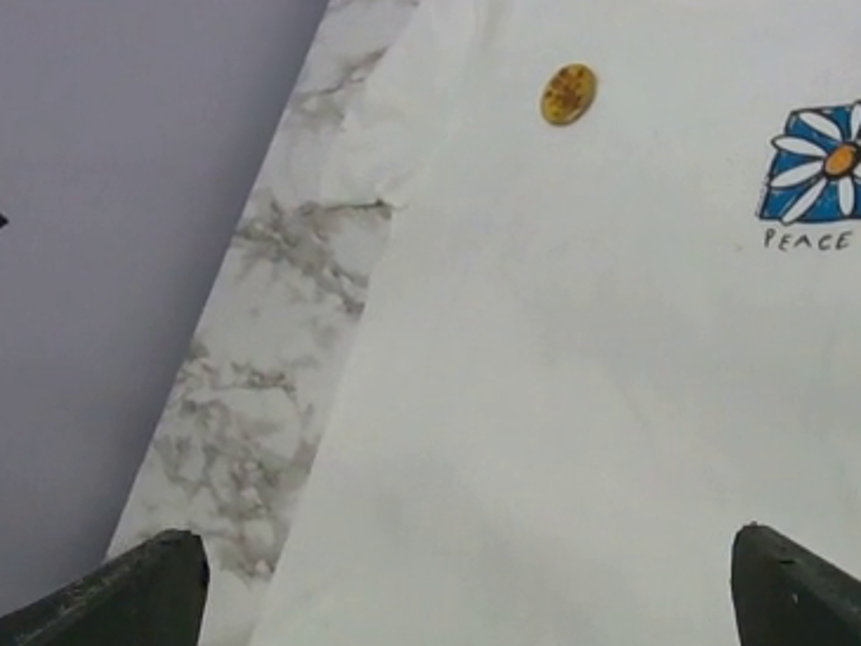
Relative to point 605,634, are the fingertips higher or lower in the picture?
higher
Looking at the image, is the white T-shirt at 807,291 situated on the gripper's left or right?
right
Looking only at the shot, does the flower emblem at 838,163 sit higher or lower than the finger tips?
higher
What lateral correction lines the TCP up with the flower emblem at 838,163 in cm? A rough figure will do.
right: 19cm
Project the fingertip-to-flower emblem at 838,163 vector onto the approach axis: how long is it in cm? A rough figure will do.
approximately 34cm
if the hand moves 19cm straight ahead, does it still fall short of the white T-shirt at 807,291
yes
